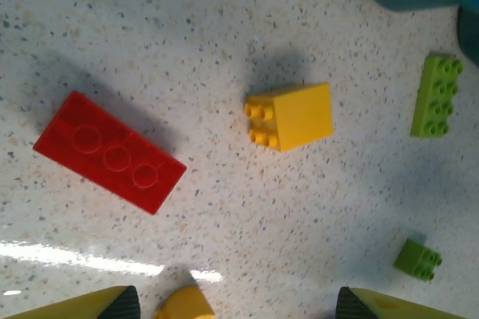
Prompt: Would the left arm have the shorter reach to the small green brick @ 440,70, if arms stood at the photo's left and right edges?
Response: no

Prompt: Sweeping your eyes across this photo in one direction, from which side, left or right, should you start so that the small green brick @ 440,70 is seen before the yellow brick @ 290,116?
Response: right

